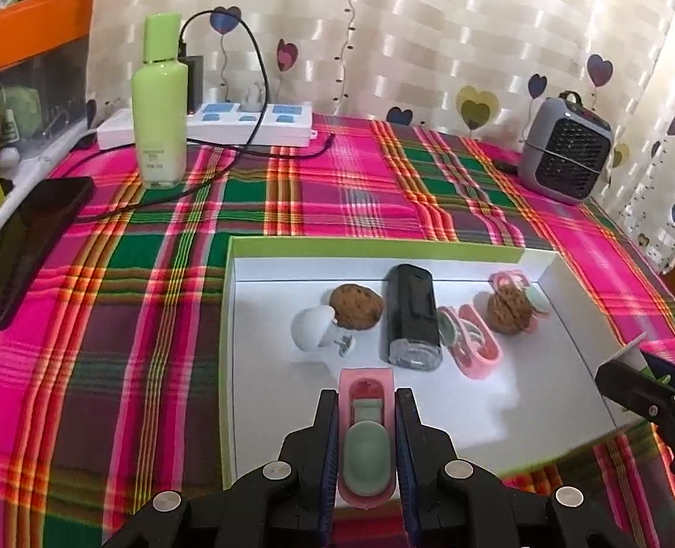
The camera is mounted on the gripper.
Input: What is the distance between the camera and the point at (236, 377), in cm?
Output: It's 17.4 cm away.
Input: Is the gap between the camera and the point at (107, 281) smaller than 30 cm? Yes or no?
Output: Yes.
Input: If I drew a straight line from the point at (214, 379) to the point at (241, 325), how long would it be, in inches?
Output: About 1.4 in.
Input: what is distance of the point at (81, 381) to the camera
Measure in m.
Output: Roughly 0.155 m.
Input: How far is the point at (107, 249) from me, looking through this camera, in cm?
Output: It's 22.7 cm away.
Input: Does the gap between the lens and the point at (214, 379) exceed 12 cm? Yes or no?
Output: Yes.
